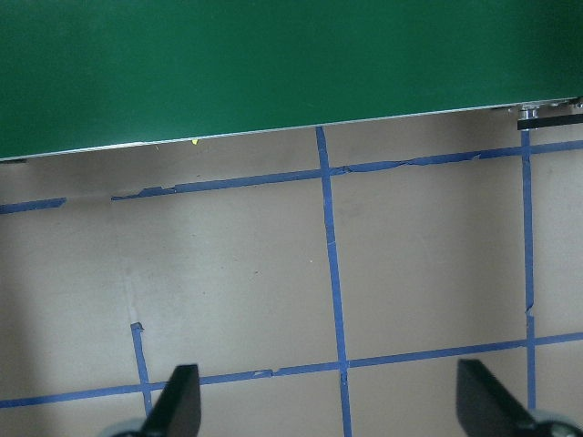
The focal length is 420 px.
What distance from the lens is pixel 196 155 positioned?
48.9 centimetres

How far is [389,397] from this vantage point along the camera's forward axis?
54.0 cm

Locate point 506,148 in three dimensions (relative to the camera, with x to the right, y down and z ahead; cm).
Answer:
(25.1, -8.2, 49.9)

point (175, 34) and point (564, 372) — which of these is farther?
point (564, 372)

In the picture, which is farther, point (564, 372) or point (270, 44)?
point (564, 372)

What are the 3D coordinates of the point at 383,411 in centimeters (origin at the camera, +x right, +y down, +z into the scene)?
(11.4, 24.9, 54.2)

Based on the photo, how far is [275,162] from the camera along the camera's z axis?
493 mm

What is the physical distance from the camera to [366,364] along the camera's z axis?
0.53m

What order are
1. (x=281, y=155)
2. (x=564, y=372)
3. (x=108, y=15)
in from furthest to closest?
(x=564, y=372) → (x=281, y=155) → (x=108, y=15)

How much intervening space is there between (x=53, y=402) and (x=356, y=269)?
416mm

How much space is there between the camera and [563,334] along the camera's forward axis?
0.53 m

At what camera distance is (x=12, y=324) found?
51.2cm

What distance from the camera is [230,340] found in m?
0.52

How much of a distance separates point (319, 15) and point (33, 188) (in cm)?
37.5

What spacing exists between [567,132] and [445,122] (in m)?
0.15

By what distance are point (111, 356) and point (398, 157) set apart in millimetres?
426

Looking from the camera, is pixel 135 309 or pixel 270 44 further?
pixel 135 309

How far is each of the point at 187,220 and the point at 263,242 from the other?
0.09 m

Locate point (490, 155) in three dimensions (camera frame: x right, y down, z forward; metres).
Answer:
(0.231, -0.074, 0.499)

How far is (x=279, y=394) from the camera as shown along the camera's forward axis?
0.54 metres

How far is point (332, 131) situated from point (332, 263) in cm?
15.8

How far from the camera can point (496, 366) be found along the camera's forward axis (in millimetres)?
538

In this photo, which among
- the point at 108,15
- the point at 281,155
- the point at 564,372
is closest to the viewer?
the point at 108,15
